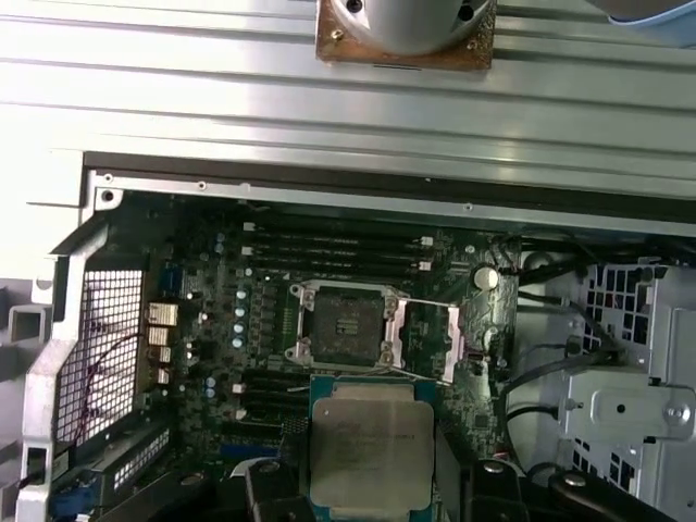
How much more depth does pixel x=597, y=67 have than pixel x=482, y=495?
292mm
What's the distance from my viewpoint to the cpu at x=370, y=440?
150mm
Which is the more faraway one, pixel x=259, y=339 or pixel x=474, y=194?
pixel x=259, y=339
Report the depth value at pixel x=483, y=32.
379mm
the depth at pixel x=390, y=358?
360mm
